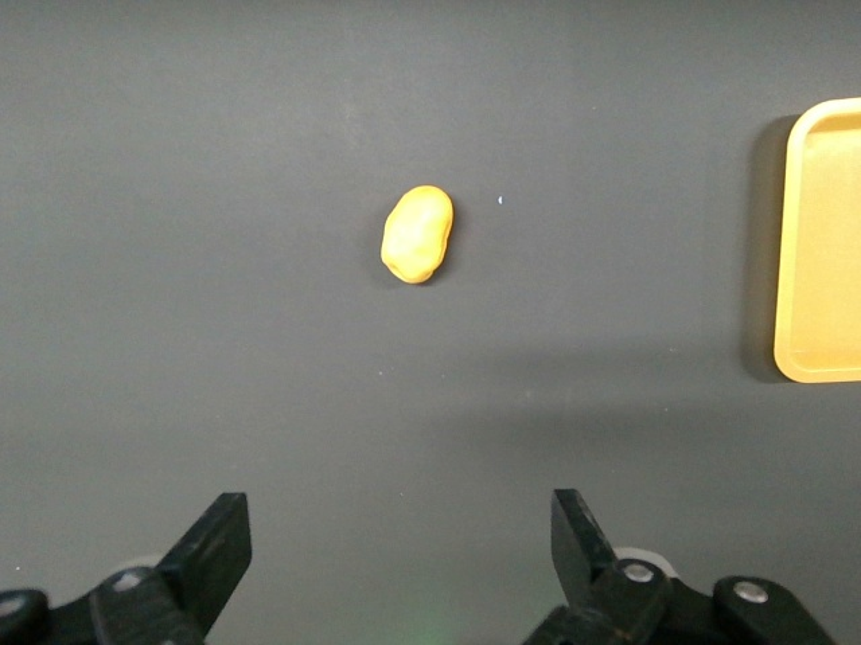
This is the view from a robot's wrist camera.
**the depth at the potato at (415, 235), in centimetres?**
49.0

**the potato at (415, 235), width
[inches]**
2.6

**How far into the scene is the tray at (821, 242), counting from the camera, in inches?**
19.8

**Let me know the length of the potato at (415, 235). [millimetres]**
94

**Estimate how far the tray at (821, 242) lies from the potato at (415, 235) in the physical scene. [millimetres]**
395

